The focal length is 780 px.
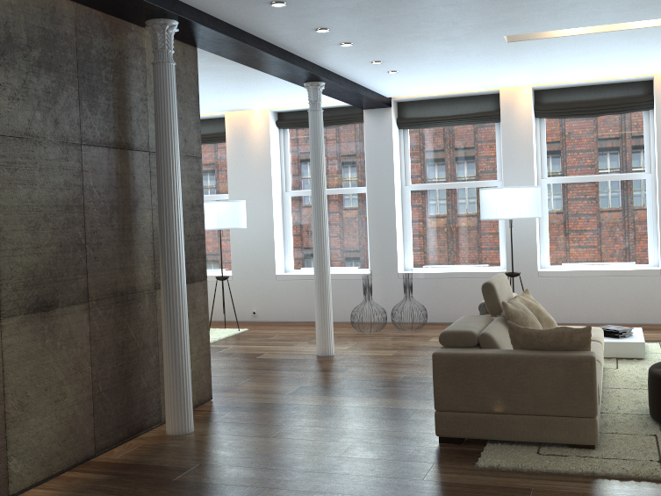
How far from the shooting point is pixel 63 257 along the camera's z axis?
480 centimetres

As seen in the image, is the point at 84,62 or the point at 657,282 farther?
the point at 657,282

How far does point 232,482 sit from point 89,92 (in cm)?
261

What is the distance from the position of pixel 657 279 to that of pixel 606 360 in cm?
252

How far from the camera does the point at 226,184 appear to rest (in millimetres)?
11657

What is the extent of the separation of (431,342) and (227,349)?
2.32m

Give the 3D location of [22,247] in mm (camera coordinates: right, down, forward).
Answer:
(-1752, -6, 4478)

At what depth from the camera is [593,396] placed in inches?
183

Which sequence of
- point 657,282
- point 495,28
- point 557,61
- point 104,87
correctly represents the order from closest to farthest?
point 104,87 < point 495,28 < point 557,61 < point 657,282

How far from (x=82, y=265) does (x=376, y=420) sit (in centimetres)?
231

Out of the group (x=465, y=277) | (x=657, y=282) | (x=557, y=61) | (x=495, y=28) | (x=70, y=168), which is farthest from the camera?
(x=465, y=277)

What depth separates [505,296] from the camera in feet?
20.0

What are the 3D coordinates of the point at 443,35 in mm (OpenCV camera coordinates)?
(976, -1830, 6636)

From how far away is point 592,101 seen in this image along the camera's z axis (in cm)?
969

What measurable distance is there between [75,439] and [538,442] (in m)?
2.87

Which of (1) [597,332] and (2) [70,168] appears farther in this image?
(1) [597,332]

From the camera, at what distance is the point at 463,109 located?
10.3m

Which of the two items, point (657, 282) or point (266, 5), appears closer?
point (266, 5)

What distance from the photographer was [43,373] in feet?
15.2

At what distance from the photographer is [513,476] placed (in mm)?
4342

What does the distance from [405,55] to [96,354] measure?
4117mm

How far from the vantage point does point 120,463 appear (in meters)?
4.91

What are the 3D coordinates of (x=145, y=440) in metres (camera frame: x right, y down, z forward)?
(-1.27, 1.32, 5.41)
